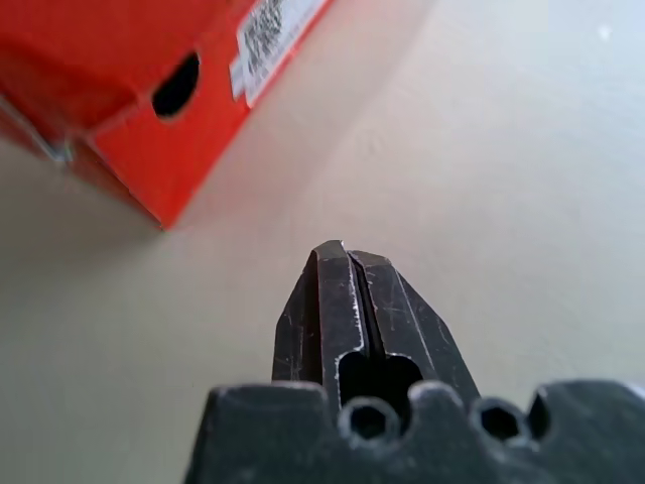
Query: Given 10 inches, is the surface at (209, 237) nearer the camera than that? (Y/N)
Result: Y.
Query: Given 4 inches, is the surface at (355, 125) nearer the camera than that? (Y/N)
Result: N.
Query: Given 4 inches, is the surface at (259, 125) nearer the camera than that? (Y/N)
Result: N.
